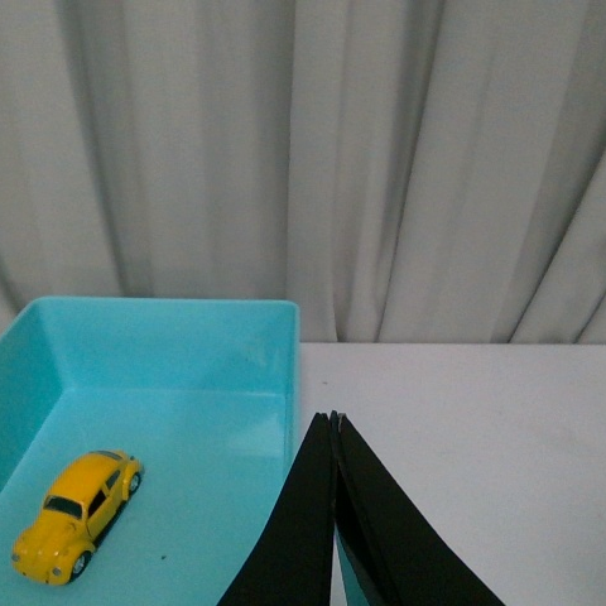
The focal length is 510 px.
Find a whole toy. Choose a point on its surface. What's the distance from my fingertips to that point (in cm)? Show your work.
Where the fingertips would meet: pixel (318, 416), depth ≈ 10.2 cm
Whole toy: pixel (52, 552), depth ≈ 31.2 cm
Ahead = object depth - fingertip depth = 31.2 - 10.2 = 21.0 cm
Right of the fingertips ≈ -14.8 cm
Down from the fingertips ≈ 13.0 cm
Distance = sqrt(ahead^2 + right^2 + down^2) = sqrt(21.0^2 + (-14.8)^2 + 13.0^2) = 28.8 cm
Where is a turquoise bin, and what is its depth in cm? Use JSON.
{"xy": [181, 384], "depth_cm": 49.0}
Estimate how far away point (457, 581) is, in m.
0.061
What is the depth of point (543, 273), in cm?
53.7
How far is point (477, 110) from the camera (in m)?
0.424
